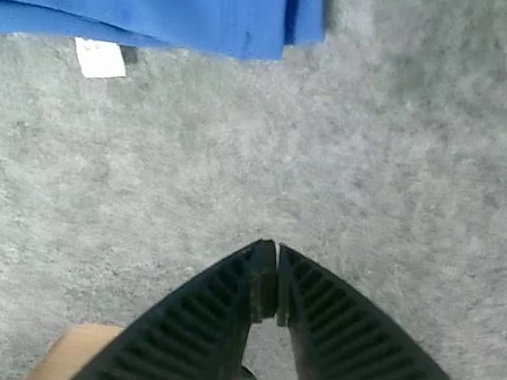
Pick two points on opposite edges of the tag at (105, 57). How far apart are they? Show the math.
True span ≈ 1.6 cm
Edges: (77, 57), (122, 57)
Span in pixels = 122 − 77 = 45 px
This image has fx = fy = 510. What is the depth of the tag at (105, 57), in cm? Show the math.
Distance = focal length × true span ÷ span in pixels = 510 × 1.6 ÷ 45 = 18.1 cm
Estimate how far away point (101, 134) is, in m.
0.19
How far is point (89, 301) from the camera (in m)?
0.23
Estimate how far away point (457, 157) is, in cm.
17.9
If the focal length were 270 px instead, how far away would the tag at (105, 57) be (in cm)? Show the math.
Distance = focal length × true span ÷ span in pixels = 270 × 1.6 ÷ 45 = 9.6 cm
